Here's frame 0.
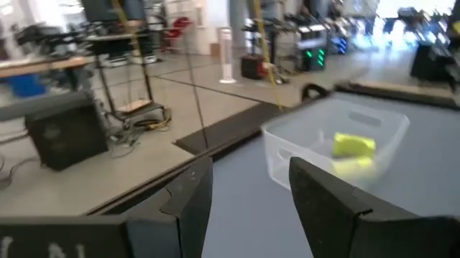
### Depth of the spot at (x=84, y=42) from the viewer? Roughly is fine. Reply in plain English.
The camera is 2.4 m from the spot at (x=84, y=42).

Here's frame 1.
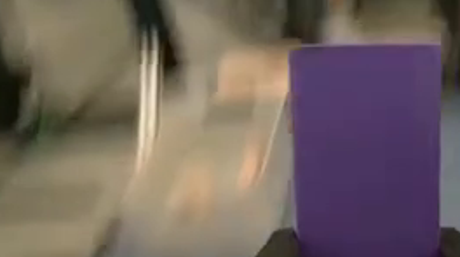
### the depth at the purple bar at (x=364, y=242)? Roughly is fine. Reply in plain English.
Around 0.1 m.

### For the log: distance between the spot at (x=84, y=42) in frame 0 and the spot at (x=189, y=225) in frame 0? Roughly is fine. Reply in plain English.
Around 2.9 m.

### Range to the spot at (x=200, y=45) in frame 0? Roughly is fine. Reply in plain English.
About 5.6 m from the camera.

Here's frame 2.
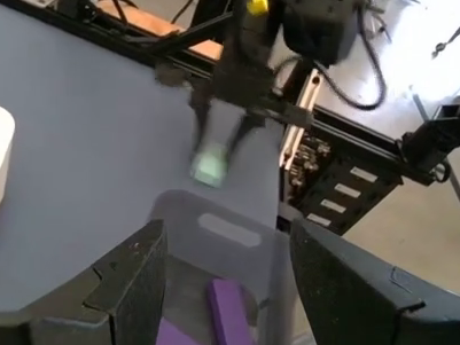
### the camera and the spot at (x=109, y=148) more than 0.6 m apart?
no

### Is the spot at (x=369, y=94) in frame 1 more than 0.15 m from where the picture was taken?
no

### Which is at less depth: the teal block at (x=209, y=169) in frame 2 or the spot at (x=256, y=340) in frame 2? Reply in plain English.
The spot at (x=256, y=340) in frame 2, by the look of it.

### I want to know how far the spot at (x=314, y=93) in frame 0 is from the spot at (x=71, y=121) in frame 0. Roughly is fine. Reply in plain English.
Roughly 2.0 m in a straight line.

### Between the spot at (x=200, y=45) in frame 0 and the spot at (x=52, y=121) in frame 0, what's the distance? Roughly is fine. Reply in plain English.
4.3 m or so.

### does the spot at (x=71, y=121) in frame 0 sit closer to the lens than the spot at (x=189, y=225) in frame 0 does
no

